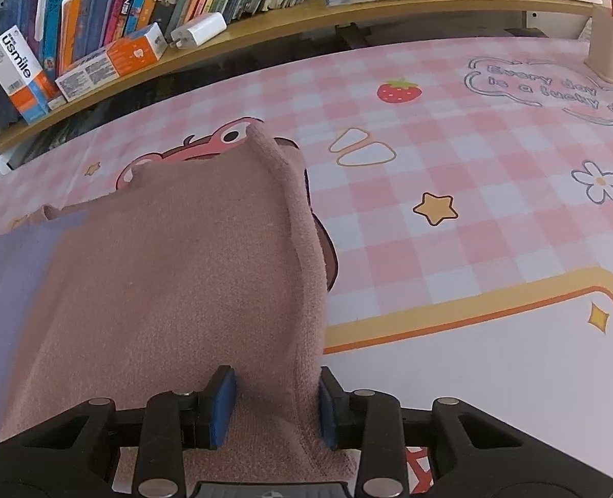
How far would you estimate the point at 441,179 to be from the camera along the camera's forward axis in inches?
8.77

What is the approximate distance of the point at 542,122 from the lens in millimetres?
240

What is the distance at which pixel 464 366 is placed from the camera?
0.15 metres

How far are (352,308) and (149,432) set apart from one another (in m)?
0.13

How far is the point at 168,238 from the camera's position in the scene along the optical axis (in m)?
0.20

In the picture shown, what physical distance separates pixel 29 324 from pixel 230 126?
0.734 feet

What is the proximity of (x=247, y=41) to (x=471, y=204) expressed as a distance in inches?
12.17

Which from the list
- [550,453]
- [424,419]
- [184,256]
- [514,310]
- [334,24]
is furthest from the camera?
[334,24]

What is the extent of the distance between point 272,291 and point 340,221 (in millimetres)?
76

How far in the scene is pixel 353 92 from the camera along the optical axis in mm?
306

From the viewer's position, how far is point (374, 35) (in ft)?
1.65

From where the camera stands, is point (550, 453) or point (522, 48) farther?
point (522, 48)

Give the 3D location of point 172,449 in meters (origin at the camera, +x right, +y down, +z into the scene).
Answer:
(-0.025, 0.038, 0.063)

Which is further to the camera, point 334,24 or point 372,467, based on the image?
point 334,24

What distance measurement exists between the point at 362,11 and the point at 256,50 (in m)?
0.28

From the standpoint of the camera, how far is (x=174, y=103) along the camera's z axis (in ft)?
1.25

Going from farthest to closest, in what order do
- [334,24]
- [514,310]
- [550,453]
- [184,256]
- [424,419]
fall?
[334,24] > [184,256] > [514,310] > [424,419] > [550,453]

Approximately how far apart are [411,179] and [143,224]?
0.16m

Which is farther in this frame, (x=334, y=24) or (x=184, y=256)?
(x=334, y=24)

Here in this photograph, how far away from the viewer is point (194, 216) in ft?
0.67

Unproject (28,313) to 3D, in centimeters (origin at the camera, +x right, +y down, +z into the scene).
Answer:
(-17.4, 3.7, 19.2)

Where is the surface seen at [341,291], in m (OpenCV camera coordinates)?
(0.017, 0.021, 0.189)

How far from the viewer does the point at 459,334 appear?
0.16m
